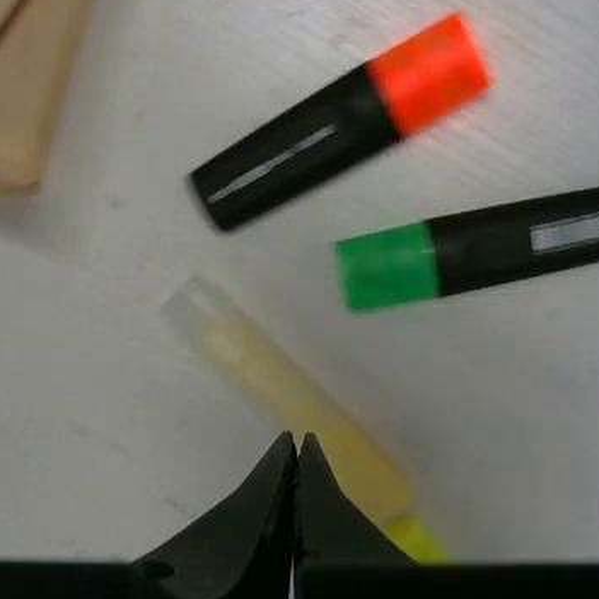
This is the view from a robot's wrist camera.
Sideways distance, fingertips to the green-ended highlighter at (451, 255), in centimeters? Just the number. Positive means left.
-4.8

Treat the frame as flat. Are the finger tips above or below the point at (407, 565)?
Above.

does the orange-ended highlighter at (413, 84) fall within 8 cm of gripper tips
No.

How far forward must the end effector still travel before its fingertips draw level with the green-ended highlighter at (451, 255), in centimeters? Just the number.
9.1

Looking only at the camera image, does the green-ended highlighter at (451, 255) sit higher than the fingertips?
Yes.

